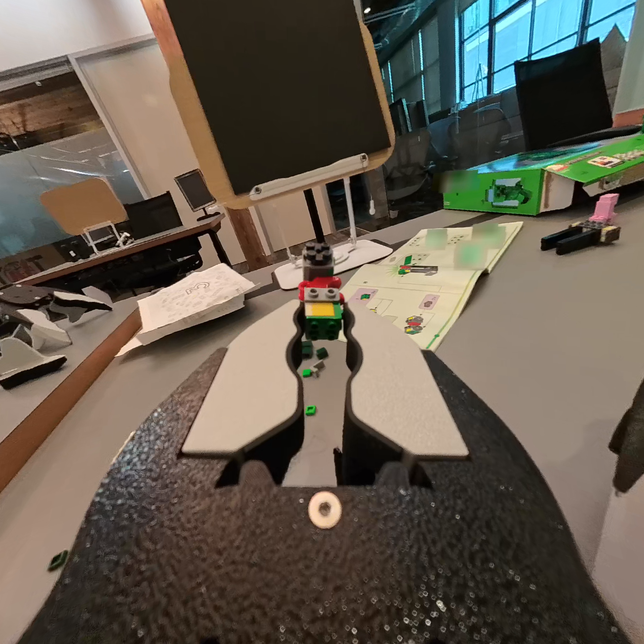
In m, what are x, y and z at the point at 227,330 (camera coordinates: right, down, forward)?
(-0.142, 0.013, 0.407)

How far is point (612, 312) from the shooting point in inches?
9.21

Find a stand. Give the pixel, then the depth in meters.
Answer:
[278,97], 0.441 meters

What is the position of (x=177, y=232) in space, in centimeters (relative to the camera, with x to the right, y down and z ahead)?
(-83.0, -51.4, 155.3)

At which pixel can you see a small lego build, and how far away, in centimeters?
[320, 296], 12.5 centimeters

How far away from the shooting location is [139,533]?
49 mm

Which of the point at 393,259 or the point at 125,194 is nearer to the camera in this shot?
the point at 393,259

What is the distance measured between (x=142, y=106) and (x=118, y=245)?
236.0 centimetres

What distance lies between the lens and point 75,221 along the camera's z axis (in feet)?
4.984

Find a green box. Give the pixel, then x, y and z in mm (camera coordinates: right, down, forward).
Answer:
(522, 188), at (356, -237, 480)

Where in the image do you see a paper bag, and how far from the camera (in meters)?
[195,300], 0.434 meters

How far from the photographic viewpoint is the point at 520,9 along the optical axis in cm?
378.4

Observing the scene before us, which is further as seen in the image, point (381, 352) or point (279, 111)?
point (279, 111)

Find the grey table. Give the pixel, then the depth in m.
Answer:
(522, 348), 0.225 m

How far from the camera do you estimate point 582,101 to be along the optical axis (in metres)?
1.131

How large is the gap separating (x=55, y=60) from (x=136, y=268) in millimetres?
2851

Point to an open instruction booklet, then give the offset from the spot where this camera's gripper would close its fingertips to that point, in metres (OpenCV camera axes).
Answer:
[435, 278], offset (0.144, -0.046, 0.199)

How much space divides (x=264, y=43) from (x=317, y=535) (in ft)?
2.026

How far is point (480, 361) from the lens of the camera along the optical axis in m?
0.226

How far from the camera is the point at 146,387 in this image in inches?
12.91

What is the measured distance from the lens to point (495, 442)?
6.5 cm

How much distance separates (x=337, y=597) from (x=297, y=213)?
4083 millimetres

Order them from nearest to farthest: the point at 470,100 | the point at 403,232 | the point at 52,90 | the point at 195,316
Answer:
the point at 195,316, the point at 403,232, the point at 52,90, the point at 470,100
